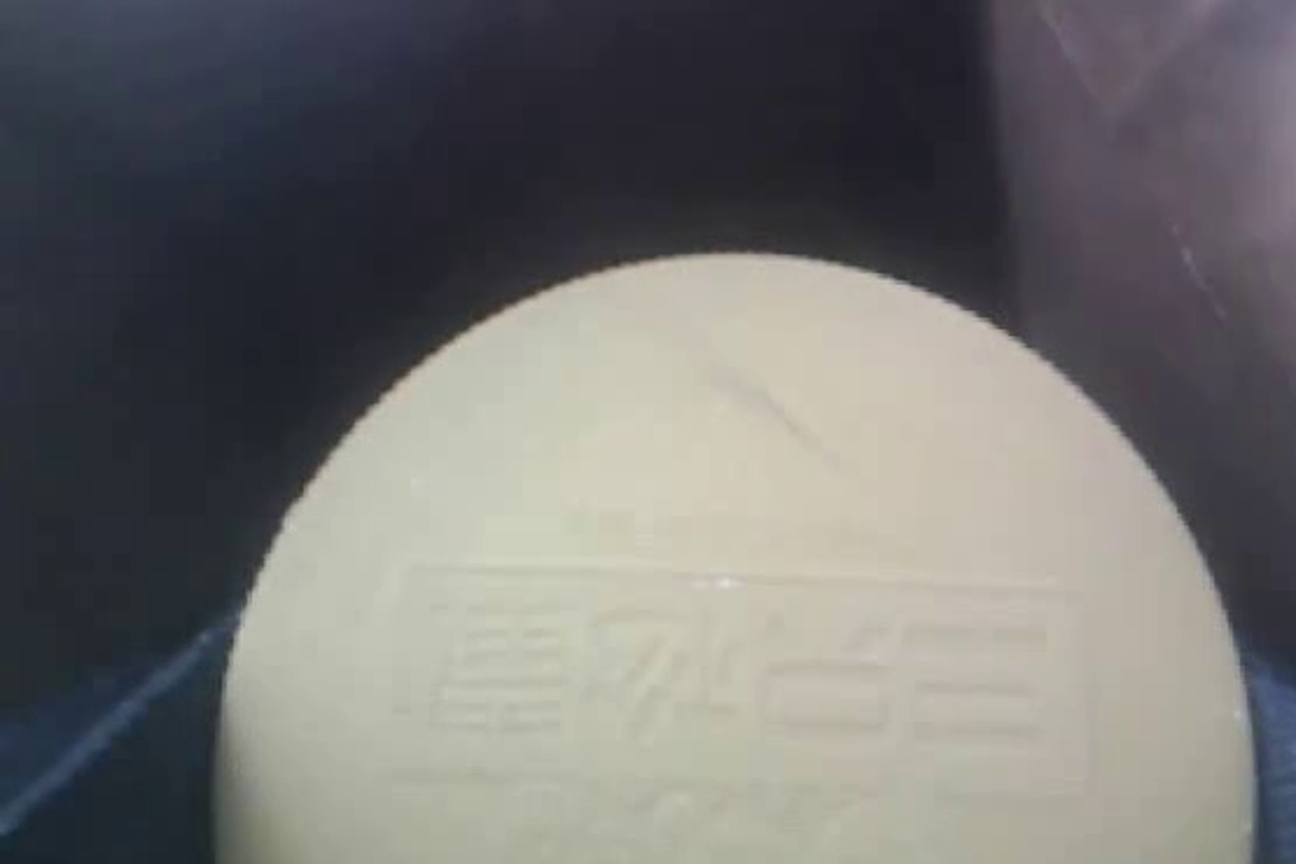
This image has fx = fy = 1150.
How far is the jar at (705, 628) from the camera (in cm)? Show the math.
True size: about 6.7 cm
Edges: (239, 628), (1227, 628)
Apparent size = 1227 - 239 = 988 px
Distance from the camera = focal length * true size / apparent size = 1150 * 6.7 / 988 = 7.8 cm
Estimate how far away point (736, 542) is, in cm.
8.1
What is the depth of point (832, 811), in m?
0.07
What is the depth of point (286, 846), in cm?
7.3
